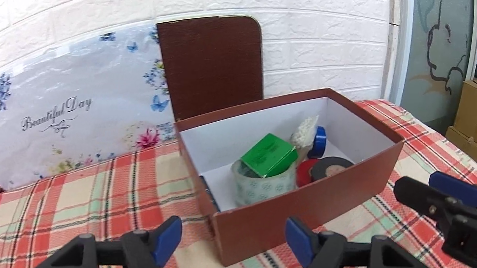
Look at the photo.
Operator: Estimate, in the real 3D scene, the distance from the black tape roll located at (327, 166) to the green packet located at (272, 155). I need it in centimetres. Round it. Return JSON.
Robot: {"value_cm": 9}
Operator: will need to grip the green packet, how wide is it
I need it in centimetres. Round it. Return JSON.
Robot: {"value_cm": 6}
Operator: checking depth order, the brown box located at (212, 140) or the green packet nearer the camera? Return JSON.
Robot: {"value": "green packet"}
